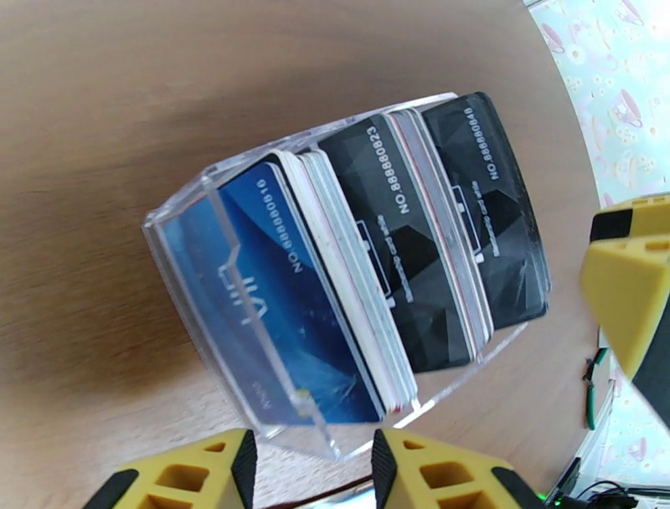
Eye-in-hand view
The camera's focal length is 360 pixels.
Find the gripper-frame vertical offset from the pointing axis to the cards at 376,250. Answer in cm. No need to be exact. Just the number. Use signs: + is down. -4
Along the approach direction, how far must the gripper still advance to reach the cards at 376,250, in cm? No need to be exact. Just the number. 3
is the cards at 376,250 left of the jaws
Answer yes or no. No.
